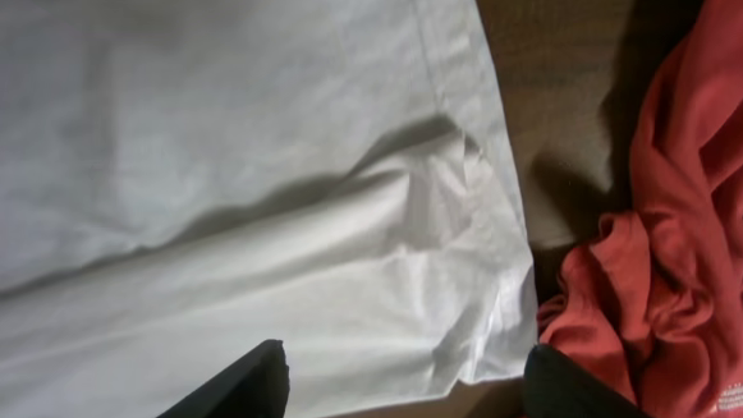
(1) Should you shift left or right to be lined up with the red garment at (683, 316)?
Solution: right
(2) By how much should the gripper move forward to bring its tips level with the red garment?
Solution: 7 cm
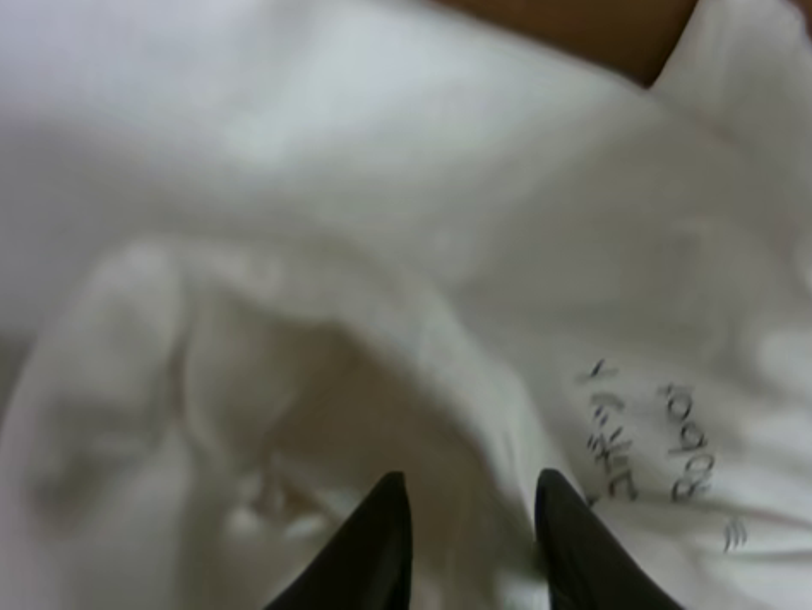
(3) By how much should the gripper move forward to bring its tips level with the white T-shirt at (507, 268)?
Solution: 9 cm
